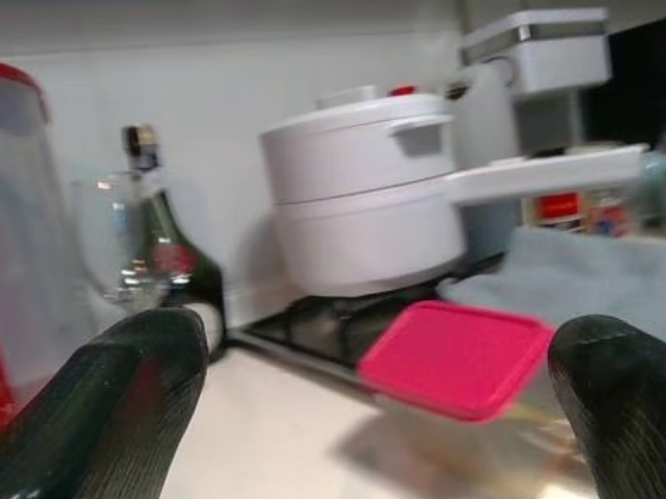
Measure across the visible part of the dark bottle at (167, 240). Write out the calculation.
Real size ≈ 21.9 cm
Opposite edges: (126, 153), (222, 354)
Size in the image = sqrt((222 - 126)^2 + (354 - 153)^2) = 223 px
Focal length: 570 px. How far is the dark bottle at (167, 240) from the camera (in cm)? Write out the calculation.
Distance from the camera = focal length * real size / size in the image = 570 * 21.9 / 223 = 56.0 cm
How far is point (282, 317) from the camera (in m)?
0.627
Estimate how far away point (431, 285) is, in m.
0.551
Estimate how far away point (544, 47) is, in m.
0.848
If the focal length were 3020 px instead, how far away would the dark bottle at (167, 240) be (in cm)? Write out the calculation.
Distance from the camera = focal length * real size / size in the image = 3020 * 21.9 / 223 = 296.6 cm
